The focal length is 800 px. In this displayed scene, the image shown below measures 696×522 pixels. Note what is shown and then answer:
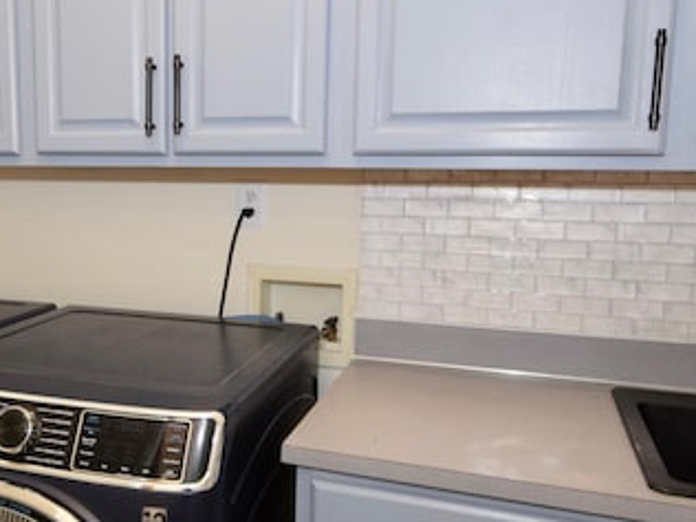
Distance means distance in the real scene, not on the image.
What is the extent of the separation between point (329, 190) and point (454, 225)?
0.30m

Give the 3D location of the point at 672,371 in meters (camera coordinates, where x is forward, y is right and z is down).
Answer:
(1.77, 0.67, 0.24)

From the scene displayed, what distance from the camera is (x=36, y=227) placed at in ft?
7.04

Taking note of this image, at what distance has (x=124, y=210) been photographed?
81.6 inches

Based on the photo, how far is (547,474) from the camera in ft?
4.23

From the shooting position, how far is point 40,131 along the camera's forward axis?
176 cm

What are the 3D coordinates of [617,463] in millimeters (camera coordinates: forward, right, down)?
(1354, 432, 332)

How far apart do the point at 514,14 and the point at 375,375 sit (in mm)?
781

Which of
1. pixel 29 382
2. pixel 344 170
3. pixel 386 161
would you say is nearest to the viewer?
pixel 29 382

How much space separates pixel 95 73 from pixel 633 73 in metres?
1.05

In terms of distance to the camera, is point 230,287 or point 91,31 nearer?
point 91,31

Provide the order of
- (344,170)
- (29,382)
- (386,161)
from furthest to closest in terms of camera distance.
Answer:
(344,170), (386,161), (29,382)

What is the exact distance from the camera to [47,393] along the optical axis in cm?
131

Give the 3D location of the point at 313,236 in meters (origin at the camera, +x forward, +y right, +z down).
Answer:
(1.96, -0.09, -0.06)

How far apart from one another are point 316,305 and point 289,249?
0.15 m

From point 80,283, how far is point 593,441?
137cm

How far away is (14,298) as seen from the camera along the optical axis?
7.15 ft

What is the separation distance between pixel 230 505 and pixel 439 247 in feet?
2.77

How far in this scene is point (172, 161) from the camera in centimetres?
170

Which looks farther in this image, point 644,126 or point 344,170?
point 344,170

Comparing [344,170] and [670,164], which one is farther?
[344,170]

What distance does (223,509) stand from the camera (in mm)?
1235

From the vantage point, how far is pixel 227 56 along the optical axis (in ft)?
5.37
